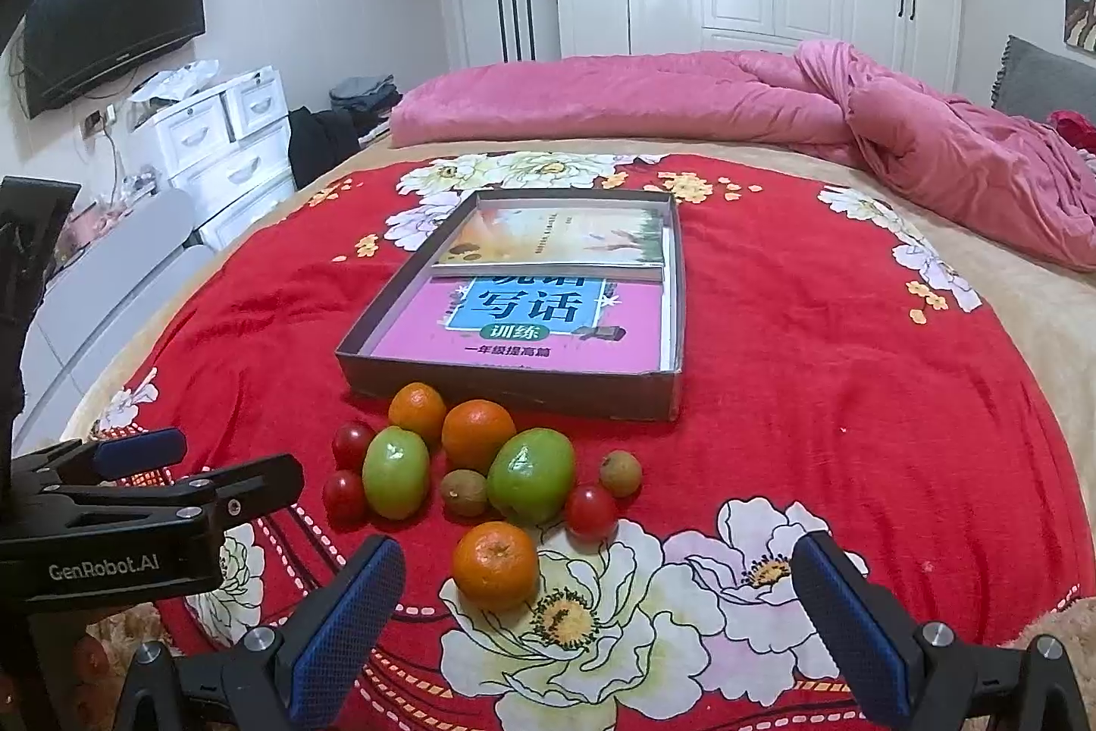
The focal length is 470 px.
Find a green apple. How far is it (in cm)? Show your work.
Location: (532, 475)
Edges: (496, 458), (568, 494)
Span in pixels = √((568 - 496)² + (494 - 458)²) = 80 px
Real span ≈ 4.1 cm
Depth = focal length · real span / span in pixels = 470 · 4.1 / 80 = 24.1 cm
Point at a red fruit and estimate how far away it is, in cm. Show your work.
Location: (591, 512)
Edges: (591, 484), (591, 540)
Span in pixels = 540 - 484 = 56 px
Real span ≈ 2.7 cm
Depth = focal length · real span / span in pixels = 470 · 2.7 / 56 = 22.7 cm
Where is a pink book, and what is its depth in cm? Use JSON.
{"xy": [494, 321], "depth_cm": 34.2}
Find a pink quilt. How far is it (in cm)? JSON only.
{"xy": [878, 133], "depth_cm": 53.8}
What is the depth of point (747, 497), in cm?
22.7
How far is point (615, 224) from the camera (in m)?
0.445
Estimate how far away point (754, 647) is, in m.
0.178
